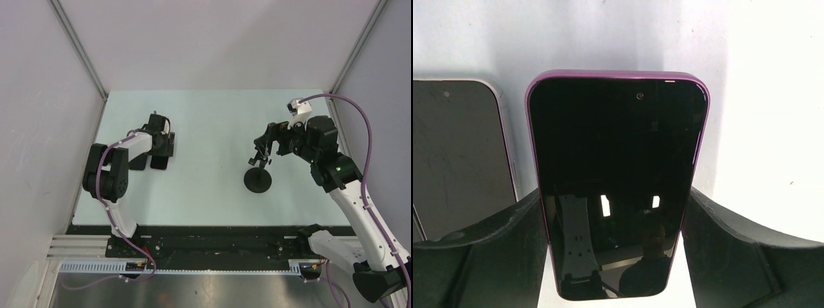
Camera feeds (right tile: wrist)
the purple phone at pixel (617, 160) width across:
7.1 cm
